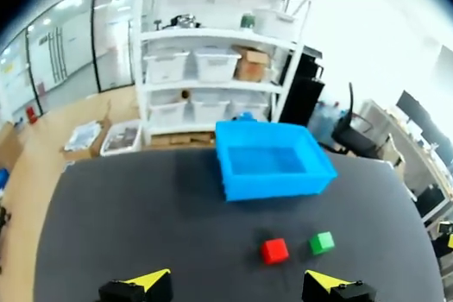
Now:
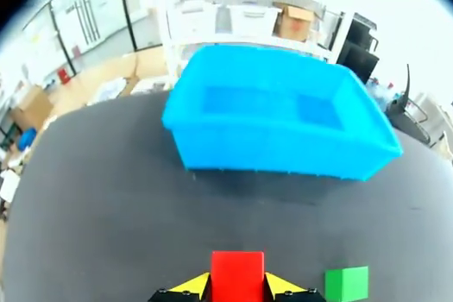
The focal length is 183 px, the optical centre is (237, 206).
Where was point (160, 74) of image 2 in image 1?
[132, 118]
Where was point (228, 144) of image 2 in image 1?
[254, 187]
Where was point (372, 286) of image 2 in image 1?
[337, 246]
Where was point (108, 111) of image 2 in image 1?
[144, 162]
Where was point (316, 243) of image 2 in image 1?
[300, 229]
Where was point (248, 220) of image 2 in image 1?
[267, 223]
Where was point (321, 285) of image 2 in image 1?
[307, 246]
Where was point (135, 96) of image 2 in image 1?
[163, 151]
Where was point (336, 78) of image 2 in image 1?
[296, 135]
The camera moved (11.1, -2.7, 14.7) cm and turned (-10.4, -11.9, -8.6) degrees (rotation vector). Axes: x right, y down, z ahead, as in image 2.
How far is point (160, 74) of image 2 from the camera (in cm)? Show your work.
Same point in image 1: (132, 118)
Lens distortion: too large to triangulate
Depth ≈ 111.1 cm
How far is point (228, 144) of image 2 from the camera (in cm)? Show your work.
Same point in image 1: (254, 187)
Lens distortion: small
With the camera's turn undone = (254, 187) rotated by (10.4, 11.9, 8.6) degrees = (301, 157)
Shift in x = 301 - 228 = 73 px
Pixels from centre = 301 - 237 = 64 px
Depth = (focal length · move right - pixels from centre · move ahead) / shift = (183 · 11.1 - 64 · 14.7) / 73 = (2031.3 - 940.8) / 73 = 1090.5 / 73 = 14.9 cm
